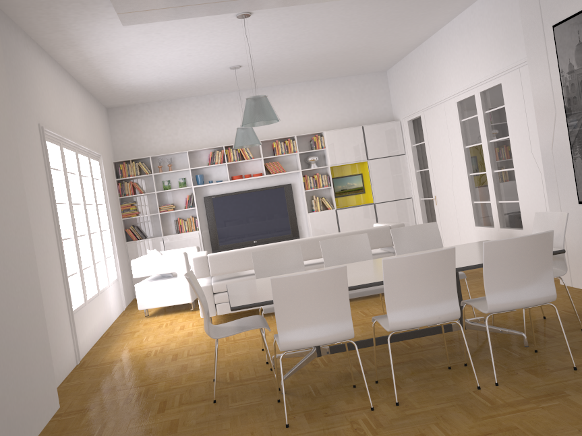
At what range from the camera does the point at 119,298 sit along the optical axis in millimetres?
9265

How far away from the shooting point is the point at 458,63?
27.8 ft

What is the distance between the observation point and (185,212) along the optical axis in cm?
1107

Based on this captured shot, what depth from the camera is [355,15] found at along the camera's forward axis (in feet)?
24.5

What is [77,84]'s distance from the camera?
27.8ft

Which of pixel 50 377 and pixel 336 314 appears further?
pixel 50 377

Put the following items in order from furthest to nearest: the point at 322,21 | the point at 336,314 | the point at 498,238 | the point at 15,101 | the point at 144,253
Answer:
1. the point at 144,253
2. the point at 498,238
3. the point at 322,21
4. the point at 15,101
5. the point at 336,314

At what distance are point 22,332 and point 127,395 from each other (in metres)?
1.07

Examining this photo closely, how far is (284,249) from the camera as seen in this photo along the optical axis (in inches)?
224

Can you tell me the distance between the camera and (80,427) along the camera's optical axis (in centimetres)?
424

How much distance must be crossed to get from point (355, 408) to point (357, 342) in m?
0.93

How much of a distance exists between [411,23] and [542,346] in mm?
5250

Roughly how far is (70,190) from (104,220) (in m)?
2.03

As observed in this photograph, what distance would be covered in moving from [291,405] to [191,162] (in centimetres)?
760

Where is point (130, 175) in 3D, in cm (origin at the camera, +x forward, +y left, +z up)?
(1068, 289, 76)

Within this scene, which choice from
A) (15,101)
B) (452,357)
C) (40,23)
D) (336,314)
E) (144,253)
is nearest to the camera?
(336,314)

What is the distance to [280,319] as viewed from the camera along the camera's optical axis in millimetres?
3695

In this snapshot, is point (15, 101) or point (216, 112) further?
point (216, 112)

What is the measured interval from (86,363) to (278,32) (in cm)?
460

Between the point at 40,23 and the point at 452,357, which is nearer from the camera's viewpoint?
the point at 452,357

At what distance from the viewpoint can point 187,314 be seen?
8205 mm

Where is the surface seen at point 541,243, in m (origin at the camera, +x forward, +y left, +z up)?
(3.83, -1.59, -0.16)

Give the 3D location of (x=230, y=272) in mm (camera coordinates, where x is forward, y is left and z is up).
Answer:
(7102, 721, -648)
